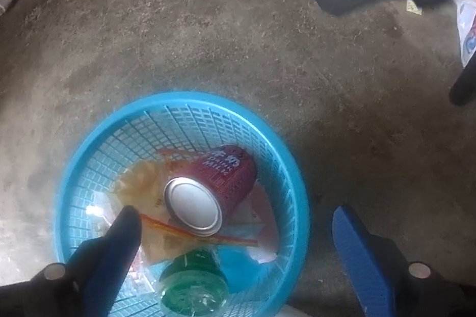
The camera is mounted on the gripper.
The actual length of the can seen at (206,191) is close to 10 centimeters.
The actual distance between the blue basket seen at (184,120) and the green crushed bottle seen at (192,283) is close to 16 centimeters.
Edge to edge, the can seen at (206,191) spans 6 centimeters.
Of the can seen at (206,191) and the blue basket, the camera is closer to the can.
Looking through the camera, the green crushed bottle is about 25 centimeters away.
